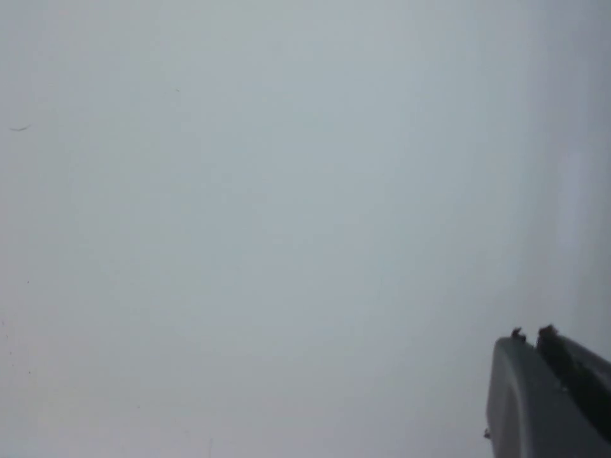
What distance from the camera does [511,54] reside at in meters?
0.390

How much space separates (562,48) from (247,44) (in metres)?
0.212

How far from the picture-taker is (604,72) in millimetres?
385

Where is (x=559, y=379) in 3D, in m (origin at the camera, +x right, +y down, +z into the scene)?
(0.041, 0.024, 0.093)

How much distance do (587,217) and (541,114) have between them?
0.077 metres

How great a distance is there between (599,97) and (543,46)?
1.98 inches

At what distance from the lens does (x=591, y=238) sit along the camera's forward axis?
15.69 inches

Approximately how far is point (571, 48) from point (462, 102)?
77 mm

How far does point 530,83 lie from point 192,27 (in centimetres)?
23.7

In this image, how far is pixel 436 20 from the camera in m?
0.393

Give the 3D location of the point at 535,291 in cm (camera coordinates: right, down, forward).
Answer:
(16.3, 4.4, 40.9)

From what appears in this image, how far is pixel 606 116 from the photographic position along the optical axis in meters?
0.388

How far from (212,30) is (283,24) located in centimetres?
5.1

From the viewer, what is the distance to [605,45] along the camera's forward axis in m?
0.383

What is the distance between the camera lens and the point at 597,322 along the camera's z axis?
0.399 meters

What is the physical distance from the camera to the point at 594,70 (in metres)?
0.385

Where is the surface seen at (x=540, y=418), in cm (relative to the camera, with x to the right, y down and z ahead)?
(3.4, 2.8, 8.4)

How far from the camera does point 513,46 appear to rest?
389 millimetres
